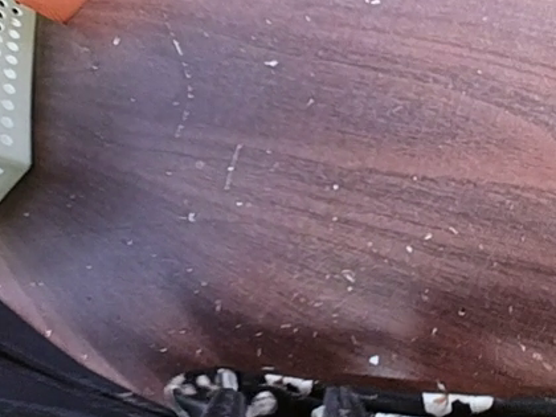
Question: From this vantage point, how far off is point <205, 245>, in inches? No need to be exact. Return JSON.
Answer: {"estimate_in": 7}

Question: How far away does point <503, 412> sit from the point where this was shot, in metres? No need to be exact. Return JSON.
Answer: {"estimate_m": 0.10}

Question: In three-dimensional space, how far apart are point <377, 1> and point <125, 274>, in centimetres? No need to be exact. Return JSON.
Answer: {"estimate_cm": 16}

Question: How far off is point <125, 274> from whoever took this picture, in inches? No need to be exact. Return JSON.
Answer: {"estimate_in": 8}

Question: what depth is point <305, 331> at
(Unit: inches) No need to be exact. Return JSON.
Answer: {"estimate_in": 6}

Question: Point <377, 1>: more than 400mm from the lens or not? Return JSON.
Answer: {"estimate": false}

